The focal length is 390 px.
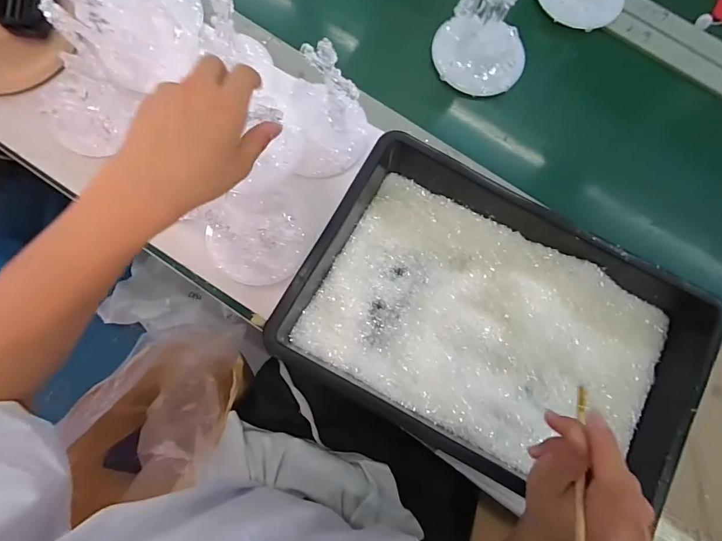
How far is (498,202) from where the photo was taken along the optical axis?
1.495 feet

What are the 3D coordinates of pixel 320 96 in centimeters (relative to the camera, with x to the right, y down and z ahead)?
(-5.0, -21.8, 49.9)

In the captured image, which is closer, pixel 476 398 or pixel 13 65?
pixel 476 398

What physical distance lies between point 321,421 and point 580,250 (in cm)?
40.7

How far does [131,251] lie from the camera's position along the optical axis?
29.6 centimetres

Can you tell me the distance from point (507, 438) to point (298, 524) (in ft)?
0.786

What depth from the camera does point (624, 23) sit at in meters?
0.595

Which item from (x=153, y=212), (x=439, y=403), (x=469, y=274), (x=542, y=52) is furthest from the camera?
(x=542, y=52)

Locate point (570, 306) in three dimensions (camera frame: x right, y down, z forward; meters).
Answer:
(0.241, 0.042, 0.439)

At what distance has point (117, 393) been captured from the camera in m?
0.451

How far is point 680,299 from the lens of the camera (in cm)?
41.4

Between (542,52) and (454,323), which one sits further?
(542,52)

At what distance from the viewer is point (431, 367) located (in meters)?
0.436

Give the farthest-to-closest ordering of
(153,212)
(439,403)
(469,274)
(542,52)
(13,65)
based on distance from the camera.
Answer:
(542,52) → (13,65) → (469,274) → (439,403) → (153,212)

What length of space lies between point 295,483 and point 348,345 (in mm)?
196

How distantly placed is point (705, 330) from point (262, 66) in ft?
1.997

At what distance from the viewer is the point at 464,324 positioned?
1.501ft

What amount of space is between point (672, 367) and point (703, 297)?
81 mm

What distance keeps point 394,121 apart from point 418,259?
194 millimetres

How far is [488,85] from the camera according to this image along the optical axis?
0.550m

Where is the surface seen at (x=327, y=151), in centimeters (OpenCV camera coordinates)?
(-4.2, -15.2, 50.9)

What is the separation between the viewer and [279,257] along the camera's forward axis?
18.97 inches

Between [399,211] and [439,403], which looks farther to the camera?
[399,211]
